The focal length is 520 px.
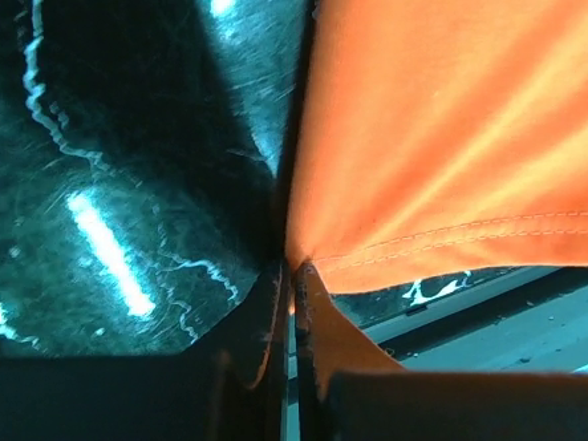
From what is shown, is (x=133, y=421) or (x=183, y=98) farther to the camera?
(x=183, y=98)

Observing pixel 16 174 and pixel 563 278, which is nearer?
pixel 16 174

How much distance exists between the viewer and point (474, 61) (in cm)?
11.6

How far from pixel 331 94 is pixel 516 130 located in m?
0.061

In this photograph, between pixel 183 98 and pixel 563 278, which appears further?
pixel 563 278

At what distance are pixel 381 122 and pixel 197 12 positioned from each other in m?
0.049

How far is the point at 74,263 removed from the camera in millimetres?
122

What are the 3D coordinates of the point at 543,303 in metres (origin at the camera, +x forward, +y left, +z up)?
(0.246, -0.120, -0.040)

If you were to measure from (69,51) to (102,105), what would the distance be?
12mm

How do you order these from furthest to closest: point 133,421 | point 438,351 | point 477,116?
point 438,351, point 477,116, point 133,421

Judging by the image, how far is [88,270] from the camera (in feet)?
0.411

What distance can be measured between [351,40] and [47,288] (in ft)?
0.298

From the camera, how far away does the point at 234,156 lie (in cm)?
11.6

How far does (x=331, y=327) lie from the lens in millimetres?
94

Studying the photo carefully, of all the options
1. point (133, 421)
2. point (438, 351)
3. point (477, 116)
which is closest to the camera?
point (133, 421)

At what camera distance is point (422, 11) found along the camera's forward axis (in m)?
0.101

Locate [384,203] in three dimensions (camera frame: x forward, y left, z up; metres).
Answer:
(0.139, -0.024, 0.005)

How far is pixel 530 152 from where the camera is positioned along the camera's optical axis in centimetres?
14.6

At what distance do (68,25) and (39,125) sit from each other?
20 millimetres

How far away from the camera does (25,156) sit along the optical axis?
98 mm

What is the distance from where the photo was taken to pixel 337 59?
102 millimetres

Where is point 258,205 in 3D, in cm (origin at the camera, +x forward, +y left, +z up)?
(13.0, 0.9, 0.4)
